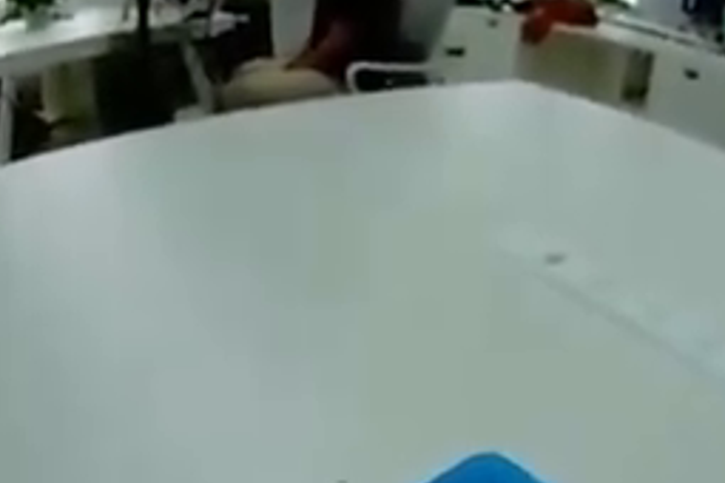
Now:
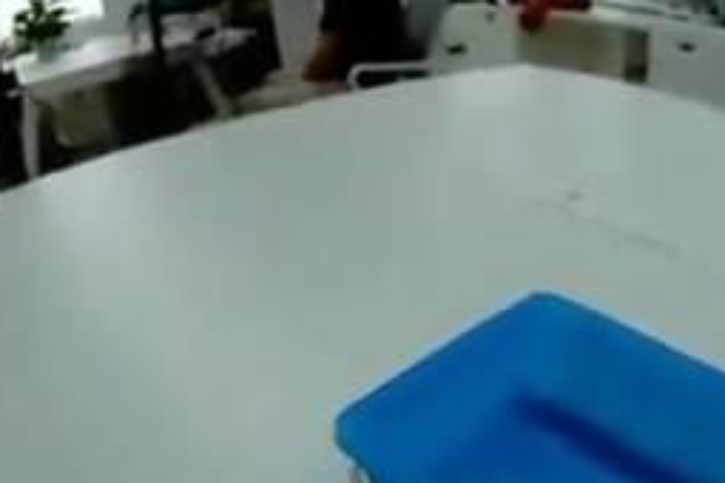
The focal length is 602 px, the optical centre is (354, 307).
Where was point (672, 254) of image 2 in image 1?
[662, 346]
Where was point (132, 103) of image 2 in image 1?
[115, 81]
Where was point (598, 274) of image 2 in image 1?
[571, 370]
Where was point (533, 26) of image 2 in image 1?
[535, 38]
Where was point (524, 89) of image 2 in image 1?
[519, 111]
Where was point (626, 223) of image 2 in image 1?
[613, 297]
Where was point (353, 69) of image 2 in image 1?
[352, 66]
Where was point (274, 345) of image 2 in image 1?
[164, 438]
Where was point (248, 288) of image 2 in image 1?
[152, 351]
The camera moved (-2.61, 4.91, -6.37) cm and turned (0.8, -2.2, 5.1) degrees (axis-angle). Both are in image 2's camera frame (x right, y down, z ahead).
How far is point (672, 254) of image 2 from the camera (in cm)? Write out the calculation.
Same point in image 1: (662, 346)
Lens distortion: too large to triangulate
Estimated depth ~ 38.6 cm
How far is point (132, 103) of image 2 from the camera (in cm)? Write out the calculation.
Same point in image 1: (115, 81)
Lens distortion: too large to triangulate
Estimated depth ~ 244.4 cm
